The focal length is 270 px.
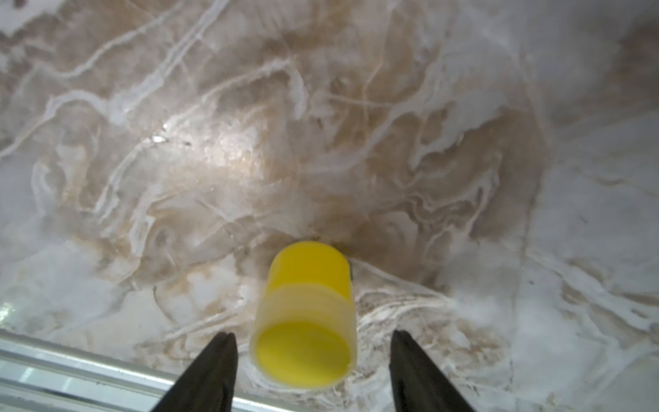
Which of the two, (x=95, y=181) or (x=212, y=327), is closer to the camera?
(x=95, y=181)

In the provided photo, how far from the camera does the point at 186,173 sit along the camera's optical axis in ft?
0.308

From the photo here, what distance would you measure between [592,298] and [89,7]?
19.9 centimetres

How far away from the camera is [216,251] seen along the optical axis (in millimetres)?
110

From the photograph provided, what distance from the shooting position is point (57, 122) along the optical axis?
0.279ft

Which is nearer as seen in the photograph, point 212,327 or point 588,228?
point 588,228

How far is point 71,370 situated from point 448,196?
0.218 meters

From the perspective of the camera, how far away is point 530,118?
0.084 metres

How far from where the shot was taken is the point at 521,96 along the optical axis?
0.081 meters

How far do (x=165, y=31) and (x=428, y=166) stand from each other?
0.089m

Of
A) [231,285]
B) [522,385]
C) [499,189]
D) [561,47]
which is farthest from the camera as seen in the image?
[522,385]

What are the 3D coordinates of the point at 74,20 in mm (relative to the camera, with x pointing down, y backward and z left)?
(-50, -71, 74)

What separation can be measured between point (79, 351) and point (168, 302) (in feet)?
0.238

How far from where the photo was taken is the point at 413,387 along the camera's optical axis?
0.079 meters

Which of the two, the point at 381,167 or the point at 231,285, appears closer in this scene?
the point at 381,167

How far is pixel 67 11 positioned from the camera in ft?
0.230

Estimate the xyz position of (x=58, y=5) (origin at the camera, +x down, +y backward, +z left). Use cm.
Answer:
(-5.3, -6.9, 7.7)

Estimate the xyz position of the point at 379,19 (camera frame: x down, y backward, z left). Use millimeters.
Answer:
(-47, -72, -13)

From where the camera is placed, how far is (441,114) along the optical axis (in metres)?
0.084

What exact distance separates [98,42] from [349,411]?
0.197 meters

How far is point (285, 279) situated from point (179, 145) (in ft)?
0.181

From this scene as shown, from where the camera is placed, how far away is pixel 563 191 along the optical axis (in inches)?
3.75

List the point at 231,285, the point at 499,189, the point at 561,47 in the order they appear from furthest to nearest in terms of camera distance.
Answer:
the point at 231,285
the point at 499,189
the point at 561,47
